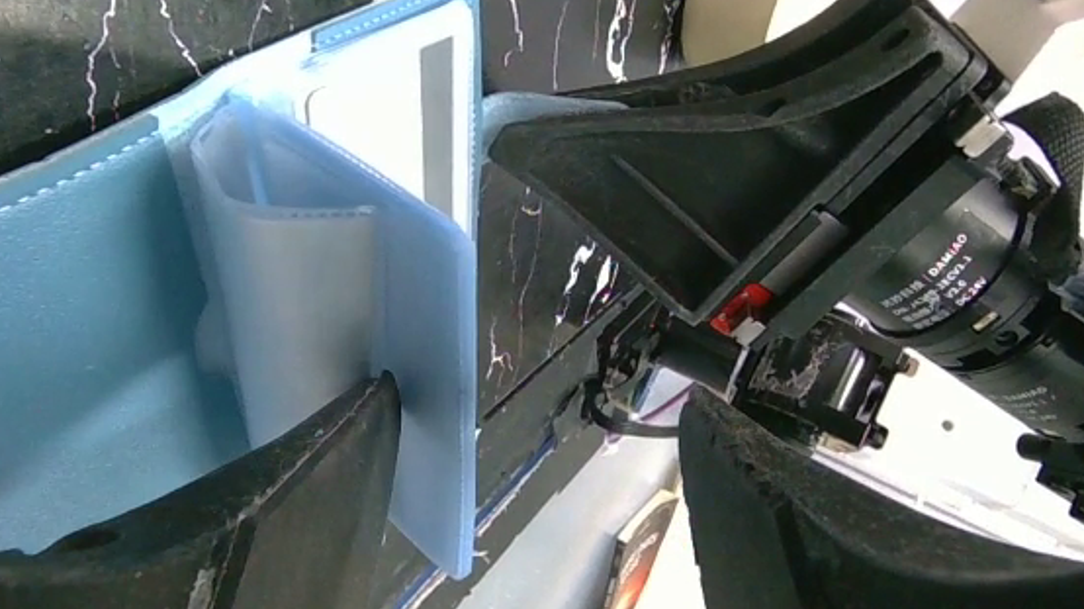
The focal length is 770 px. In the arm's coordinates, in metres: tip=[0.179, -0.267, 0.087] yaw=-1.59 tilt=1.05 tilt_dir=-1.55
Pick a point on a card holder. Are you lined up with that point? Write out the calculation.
Card holder: at (163, 292)
Where the gripper would land if lowered straight down: (267, 260)
Error right in the picture ≈ -0.024 m
Error up in the picture ≈ 0.013 m, after correcting for the viewing angle (in raw pixels, the point is below the landing spot)
Picture right, in the arm's axes = (cos(yaw), sin(yaw)) = (cos(-1.59), sin(-1.59)) = (-0.019, -1.000)
Picture up, in the arm's axes = (-sin(yaw), cos(yaw)) = (1.000, -0.019)
Move = error right × picture right + error up × picture up = -0.024 × (-0.019, -1.000) + 0.013 × (1.000, -0.019) = (0.013, 0.024) m
Target = tip + move = (0.179, -0.267) + (0.013, 0.024) = (0.192, -0.243) m
Length of the move = √(0.013² + 0.024²) = 0.027 m
Lined up (within 0.02 m)? 0.027 ≥ 0.02, so no
